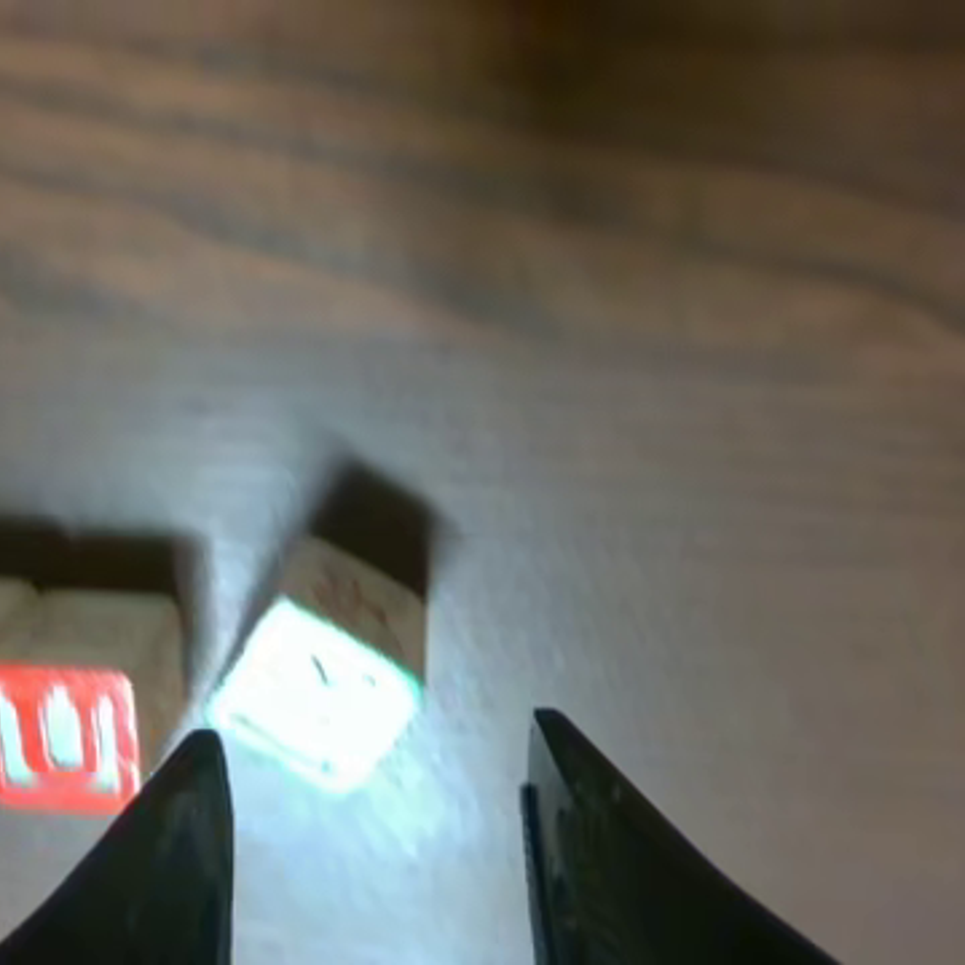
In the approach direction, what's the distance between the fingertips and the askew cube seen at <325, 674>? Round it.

Approximately 0.04m.

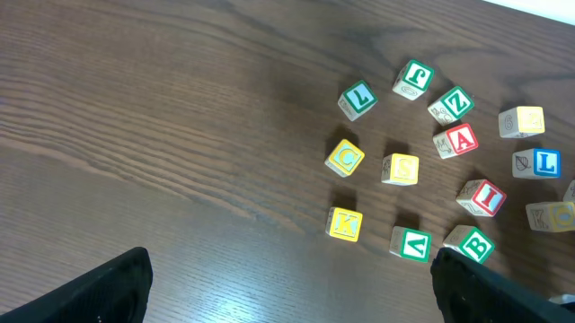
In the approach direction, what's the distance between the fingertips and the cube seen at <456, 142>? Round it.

Approximately 0.23m.

